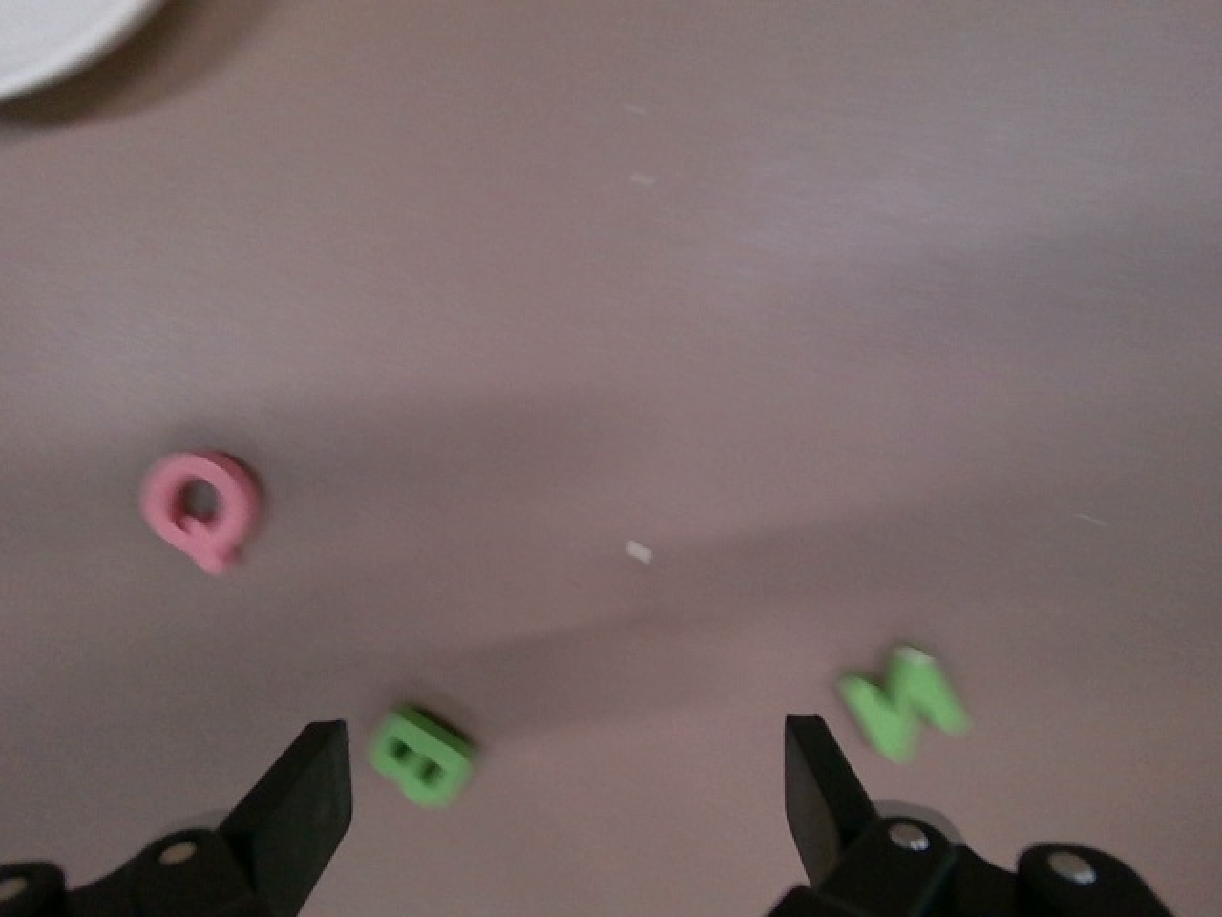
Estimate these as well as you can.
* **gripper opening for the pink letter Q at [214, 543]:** 4 cm
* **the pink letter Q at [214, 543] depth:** 24 cm
